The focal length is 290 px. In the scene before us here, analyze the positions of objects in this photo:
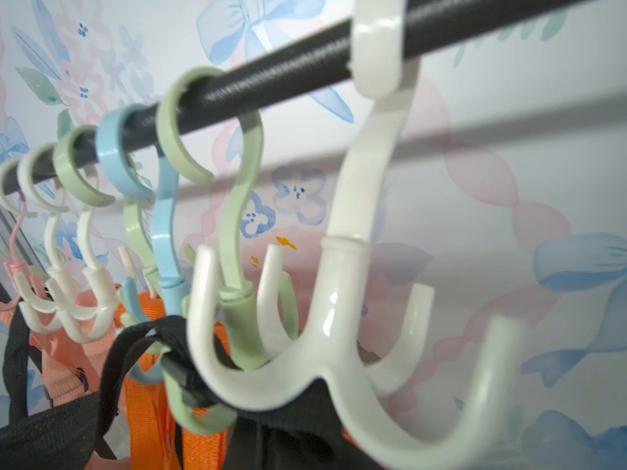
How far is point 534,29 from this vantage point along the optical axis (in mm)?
233

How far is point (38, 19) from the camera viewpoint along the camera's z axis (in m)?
0.34

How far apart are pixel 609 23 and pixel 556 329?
23.1 cm

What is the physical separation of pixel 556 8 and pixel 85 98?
0.51 meters

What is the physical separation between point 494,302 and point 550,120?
158 mm

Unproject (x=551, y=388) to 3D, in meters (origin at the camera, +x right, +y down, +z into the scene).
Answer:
(0.235, 0.145, 0.333)

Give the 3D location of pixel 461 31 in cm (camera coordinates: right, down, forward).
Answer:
(3.5, -4.6, 7.6)

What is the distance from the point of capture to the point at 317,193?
329 mm

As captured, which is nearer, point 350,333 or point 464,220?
point 350,333

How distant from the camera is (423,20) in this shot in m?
0.07

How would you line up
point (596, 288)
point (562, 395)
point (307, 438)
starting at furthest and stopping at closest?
1. point (562, 395)
2. point (596, 288)
3. point (307, 438)

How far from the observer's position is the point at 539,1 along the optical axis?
0.07m

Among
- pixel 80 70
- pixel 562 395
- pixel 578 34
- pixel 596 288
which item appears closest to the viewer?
pixel 578 34

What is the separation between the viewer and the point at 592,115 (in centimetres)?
24.1

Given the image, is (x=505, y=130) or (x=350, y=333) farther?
(x=505, y=130)

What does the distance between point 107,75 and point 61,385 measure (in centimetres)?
36.6

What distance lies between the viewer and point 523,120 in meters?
0.25

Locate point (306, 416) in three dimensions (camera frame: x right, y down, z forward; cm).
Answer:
(-0.2, 4.3, 7.4)

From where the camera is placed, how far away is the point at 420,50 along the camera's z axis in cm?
8.0

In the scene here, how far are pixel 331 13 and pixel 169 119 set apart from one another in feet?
0.76

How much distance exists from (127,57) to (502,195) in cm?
43.6

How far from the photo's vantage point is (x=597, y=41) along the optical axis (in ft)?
0.75

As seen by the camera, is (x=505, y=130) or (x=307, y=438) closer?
(x=307, y=438)
